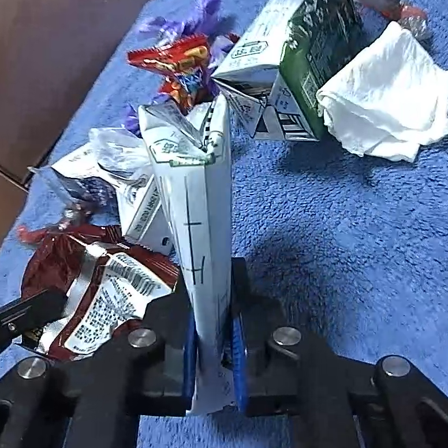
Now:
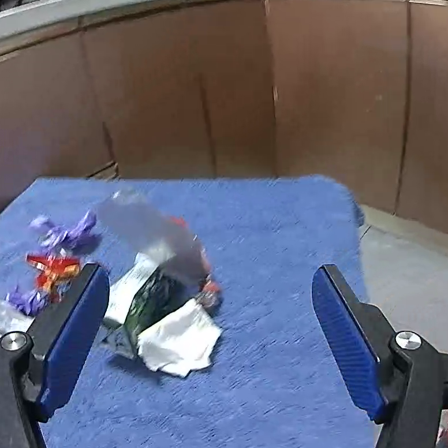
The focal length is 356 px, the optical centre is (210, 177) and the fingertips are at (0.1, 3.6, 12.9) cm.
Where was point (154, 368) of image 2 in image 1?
[358, 153]
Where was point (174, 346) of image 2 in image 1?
[384, 106]
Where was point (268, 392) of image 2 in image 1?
out of view
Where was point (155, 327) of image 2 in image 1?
[344, 73]
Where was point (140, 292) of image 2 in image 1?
[298, 16]
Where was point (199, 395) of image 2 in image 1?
[445, 192]
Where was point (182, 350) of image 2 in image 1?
[398, 111]
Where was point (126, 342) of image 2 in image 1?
[296, 110]
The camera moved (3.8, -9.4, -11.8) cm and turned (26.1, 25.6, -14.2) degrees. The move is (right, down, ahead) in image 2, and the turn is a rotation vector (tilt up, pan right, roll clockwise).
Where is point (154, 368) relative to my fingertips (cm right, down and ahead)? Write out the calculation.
Match in image 1: (358, 153)
Lens distortion: too large to triangulate
Depth by eye ≈ 27.0 cm
Right of the camera ≈ -4.8 cm
Down from the camera ≈ 16.3 cm
From the fingertips = (right, down, depth) - fingertips = (-4.8, 16.3, 27.0) - (0.1, 3.6, 12.9) = (-4.9, 12.7, 14.1) cm
Between the fingers? no
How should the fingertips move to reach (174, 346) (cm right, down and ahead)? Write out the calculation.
Match in image 1: (384, 106)
Lens distortion: too large to triangulate
Depth by eye ≈ 28.1 cm
Right of the camera ≈ -3.1 cm
Down from the camera ≈ 14.5 cm
From the fingertips = (right, down, depth) - fingertips = (-3.1, 14.5, 28.1) - (0.1, 3.6, 12.9) = (-3.2, 10.9, 15.2) cm
Between the fingers? no
